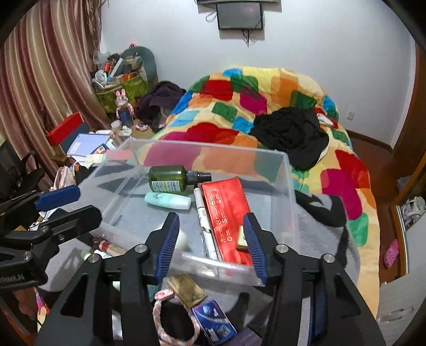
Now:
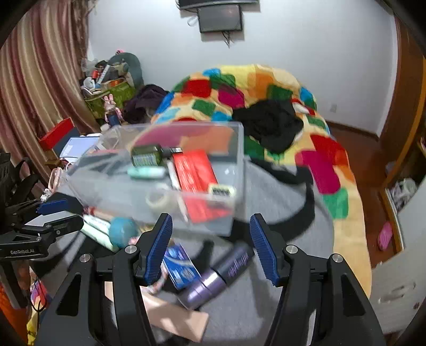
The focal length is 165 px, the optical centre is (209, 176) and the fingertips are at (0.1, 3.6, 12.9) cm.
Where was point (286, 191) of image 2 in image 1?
[323, 232]
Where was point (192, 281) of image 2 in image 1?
[227, 337]
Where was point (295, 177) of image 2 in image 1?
[330, 213]
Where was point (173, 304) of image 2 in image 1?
out of view
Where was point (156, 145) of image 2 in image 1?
[181, 168]
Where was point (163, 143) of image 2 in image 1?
[188, 164]
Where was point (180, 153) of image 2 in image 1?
[209, 181]
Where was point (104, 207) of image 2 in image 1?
[117, 243]
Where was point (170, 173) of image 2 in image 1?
[198, 206]
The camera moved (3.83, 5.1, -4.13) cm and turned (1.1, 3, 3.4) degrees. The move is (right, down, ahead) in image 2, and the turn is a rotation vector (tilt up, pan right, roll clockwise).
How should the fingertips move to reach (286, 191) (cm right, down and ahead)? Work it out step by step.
Match in image 1: (323, 232)
Lens distortion: too large to triangulate
Depth: about 22.4 cm
Right of the camera: about 11.4 cm
Down from the camera: about 2.1 cm
Offset = (right, down, depth) - fingertips = (11.4, 2.1, 22.4) - (0.1, 3.6, 12.9) = (11.3, -1.5, 9.5) cm
Is that point where the fingertips would close? no
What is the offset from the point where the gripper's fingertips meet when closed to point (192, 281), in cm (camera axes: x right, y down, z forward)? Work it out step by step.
Match in image 1: (227, 337)
Lens distortion: too large to triangulate
Depth: about 13.8 cm
Right of the camera: about -1.7 cm
Down from the camera: about 10.3 cm
Offset = (right, down, depth) - fingertips = (-1.7, 10.3, 13.8) - (0.1, 3.6, 12.9) = (-1.8, 6.7, 0.9) cm
Is that point where the fingertips would close? no
